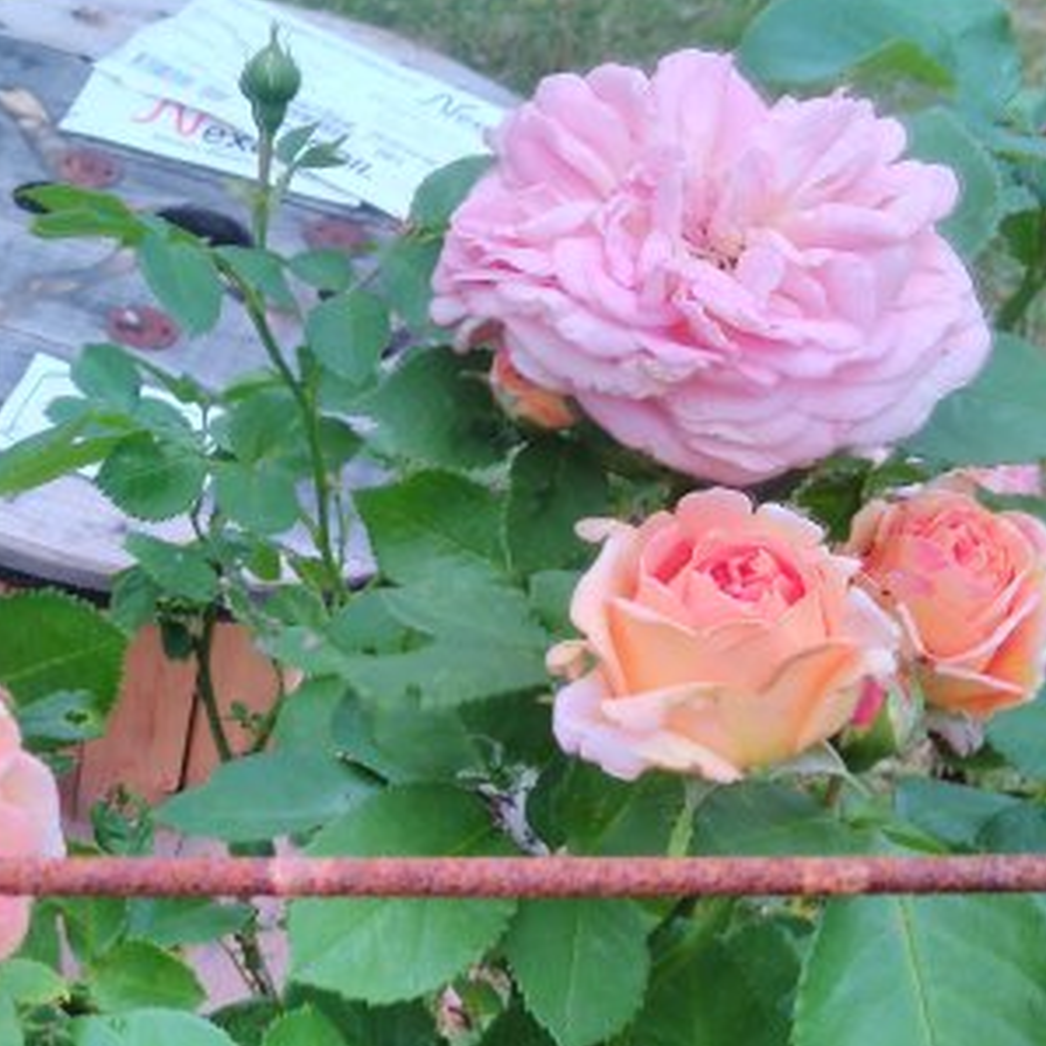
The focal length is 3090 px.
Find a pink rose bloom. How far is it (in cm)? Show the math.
Position in the image: (715, 267)
Endpoints: (463, 204), (988, 344)
Apparent size = √((988 - 463)² + (344 - 204)²) = 543 px
Actual size ≈ 9.8 cm
Distance = focal length · actual size / apparent size = 3090 · 9.8 / 543 = 55.8 cm
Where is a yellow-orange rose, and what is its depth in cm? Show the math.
Position in the image: (715, 641)
Endpoints: (561, 690), (872, 599)
Apparent size = √((872 - 561)² + (690 - 599)²) = 324 px
Actual size ≈ 5.5 cm
Distance = focal length · actual size / apparent size = 3090 · 5.5 / 324 = 52.5 cm
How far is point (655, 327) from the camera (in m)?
0.55
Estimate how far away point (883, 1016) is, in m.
0.54
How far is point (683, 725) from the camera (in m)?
0.52
